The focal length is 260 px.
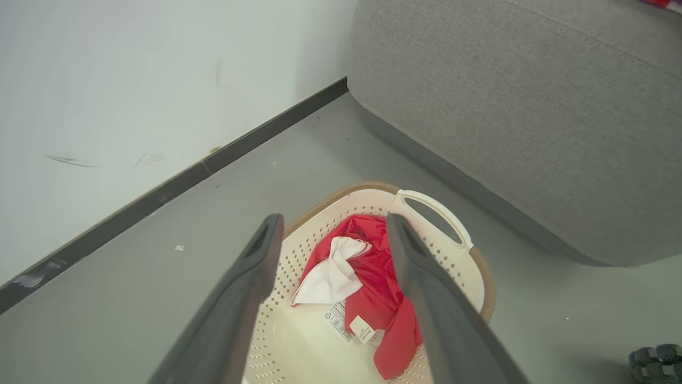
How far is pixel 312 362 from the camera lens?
1.158 ft

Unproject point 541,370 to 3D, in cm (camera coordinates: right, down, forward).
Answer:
(29.0, 26.4, 35.1)

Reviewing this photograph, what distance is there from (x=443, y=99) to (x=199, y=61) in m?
0.368

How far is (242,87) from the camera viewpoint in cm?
47.2

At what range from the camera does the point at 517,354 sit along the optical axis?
363 mm

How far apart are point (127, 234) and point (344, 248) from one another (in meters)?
0.401

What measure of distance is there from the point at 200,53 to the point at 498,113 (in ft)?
1.401

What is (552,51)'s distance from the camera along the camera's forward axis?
25.4cm

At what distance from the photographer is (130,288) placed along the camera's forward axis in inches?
15.94

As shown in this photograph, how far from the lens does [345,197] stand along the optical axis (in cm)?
34.4

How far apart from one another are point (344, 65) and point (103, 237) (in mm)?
602

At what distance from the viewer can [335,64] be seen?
1.969 feet

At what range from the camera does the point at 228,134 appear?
1.699 feet

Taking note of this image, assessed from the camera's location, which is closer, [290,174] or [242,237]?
[242,237]

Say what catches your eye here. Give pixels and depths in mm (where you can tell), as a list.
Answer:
- clothing (378,267): 385 mm
- basket (437,211)

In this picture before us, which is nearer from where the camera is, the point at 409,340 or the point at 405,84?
the point at 409,340

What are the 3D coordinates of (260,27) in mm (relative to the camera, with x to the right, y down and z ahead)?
(-130, -263, 424)

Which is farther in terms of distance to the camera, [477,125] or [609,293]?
[609,293]
